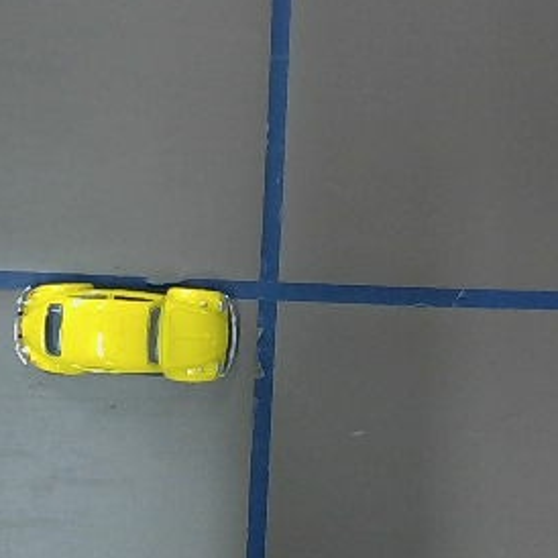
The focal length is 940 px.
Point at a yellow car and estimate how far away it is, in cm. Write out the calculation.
Pixel: (76, 326)
Edge pixels: (15, 328), (234, 336)
Size in the image = √((234 − 15)² + (336 − 328)²) = 219 px
Real size ≈ 11.2 cm
Distance = focal length × real size ÷ size in the image = 940 × 11.2 ÷ 219 = 48.1 cm
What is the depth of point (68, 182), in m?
0.50
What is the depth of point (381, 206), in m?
0.50
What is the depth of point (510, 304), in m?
0.50
